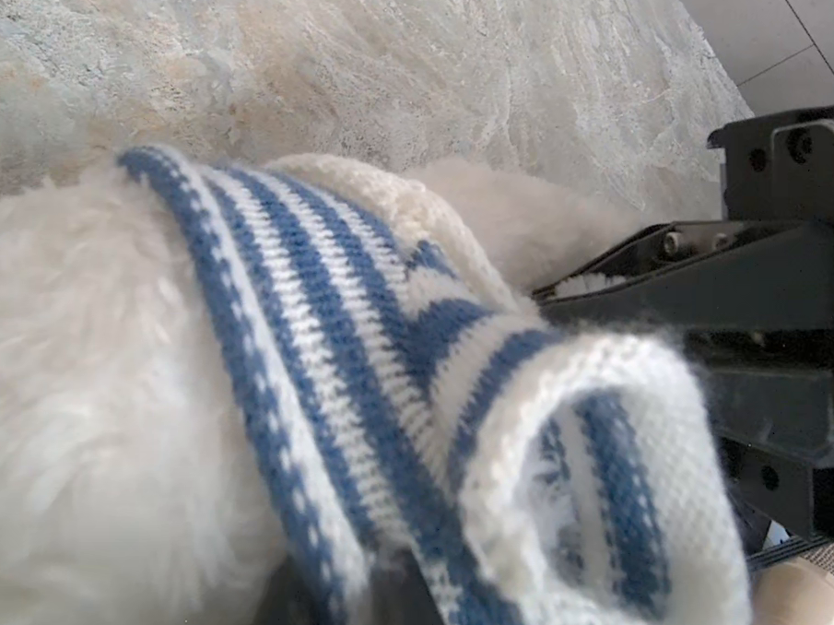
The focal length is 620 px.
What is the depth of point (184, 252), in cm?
9.4
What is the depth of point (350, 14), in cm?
35.0
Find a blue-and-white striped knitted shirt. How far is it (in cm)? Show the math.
Position in the image: (445, 432)
Opposite edges: (263, 474), (628, 336)
Span in pixels = √((628 - 263)² + (474 - 336)²) = 390 px
Actual span ≈ 5.3 cm
Depth = focal length × actual span / span in pixels = 620 × 5.3 / 390 = 8.4 cm
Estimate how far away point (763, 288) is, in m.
0.138
